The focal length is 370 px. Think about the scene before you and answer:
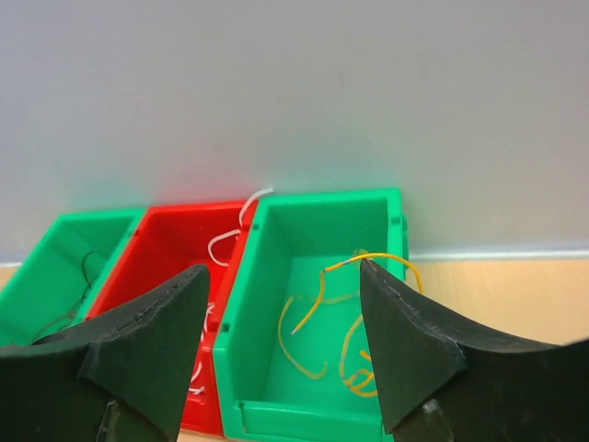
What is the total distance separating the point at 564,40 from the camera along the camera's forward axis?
0.618 feet

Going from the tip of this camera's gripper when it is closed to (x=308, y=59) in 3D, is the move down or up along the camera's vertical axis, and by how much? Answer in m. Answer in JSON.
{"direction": "up", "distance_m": 0.120}

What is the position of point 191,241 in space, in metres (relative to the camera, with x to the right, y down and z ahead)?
(-0.105, 0.018, 0.367)

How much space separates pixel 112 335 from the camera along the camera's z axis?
77 mm

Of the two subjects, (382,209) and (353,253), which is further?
(353,253)

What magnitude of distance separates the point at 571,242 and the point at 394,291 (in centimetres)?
27.1

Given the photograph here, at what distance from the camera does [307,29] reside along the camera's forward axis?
0.208m

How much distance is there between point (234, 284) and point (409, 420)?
0.192 metres

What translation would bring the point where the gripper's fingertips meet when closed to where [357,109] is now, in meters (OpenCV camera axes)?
(0.046, -0.095, 0.092)

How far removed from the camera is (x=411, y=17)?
0.194 meters

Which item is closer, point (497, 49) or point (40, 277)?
point (497, 49)

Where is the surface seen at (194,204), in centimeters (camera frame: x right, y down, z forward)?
(-9.5, -1.8, 34.2)

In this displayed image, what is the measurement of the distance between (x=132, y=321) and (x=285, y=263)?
0.851ft

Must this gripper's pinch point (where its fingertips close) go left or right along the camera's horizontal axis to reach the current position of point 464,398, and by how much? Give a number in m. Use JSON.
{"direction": "right", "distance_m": 0.033}

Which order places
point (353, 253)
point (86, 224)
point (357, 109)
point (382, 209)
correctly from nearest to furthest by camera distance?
point (357, 109), point (382, 209), point (353, 253), point (86, 224)

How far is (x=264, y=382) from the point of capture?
284mm

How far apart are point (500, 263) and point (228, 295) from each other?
227mm

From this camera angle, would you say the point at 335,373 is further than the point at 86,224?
No

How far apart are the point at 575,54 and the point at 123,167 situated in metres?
0.335

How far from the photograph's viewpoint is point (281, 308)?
12.77 inches

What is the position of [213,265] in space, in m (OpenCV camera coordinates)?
(-0.087, 0.044, 0.378)

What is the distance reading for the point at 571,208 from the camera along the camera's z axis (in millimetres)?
270

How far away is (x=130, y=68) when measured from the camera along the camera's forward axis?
0.248 m

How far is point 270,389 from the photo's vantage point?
0.930 ft

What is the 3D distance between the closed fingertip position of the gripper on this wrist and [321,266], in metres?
0.201

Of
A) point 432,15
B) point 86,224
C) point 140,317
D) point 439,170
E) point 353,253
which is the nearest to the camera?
point 140,317

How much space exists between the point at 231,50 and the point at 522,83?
6.88 inches
